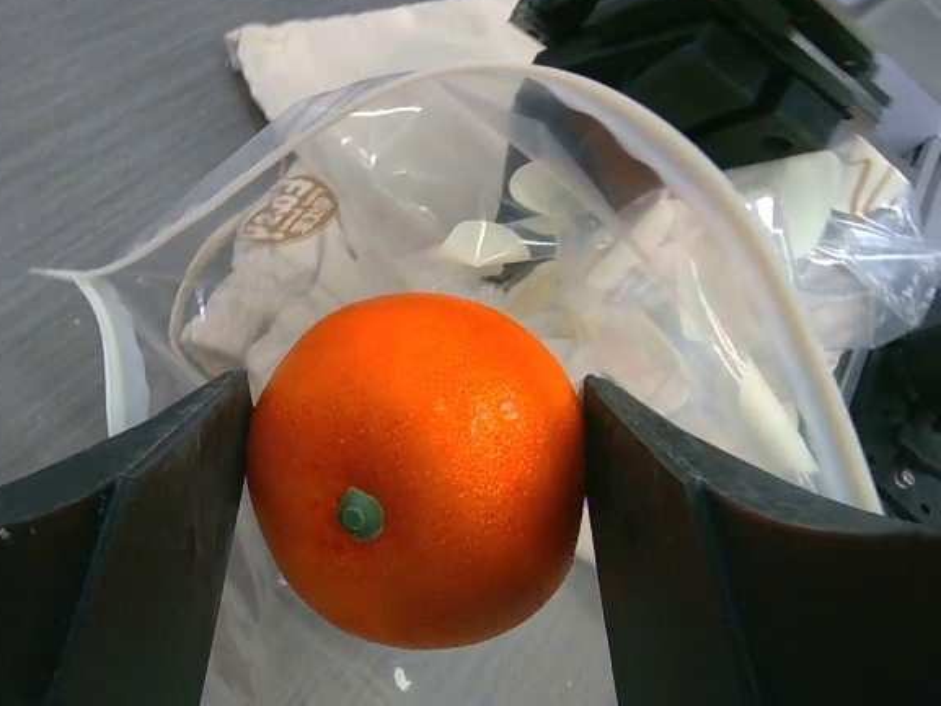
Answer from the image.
What width must the gripper clear to close on the orange fruit (mm)? Tell me briefly.
roughly 66 millimetres
